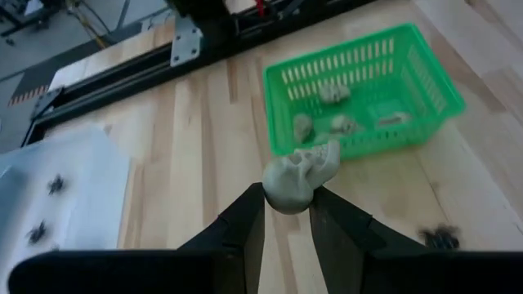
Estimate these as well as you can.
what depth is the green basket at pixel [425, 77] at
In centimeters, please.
Approximately 23.5 centimetres
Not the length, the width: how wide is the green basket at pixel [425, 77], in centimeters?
Approximately 15.2 centimetres
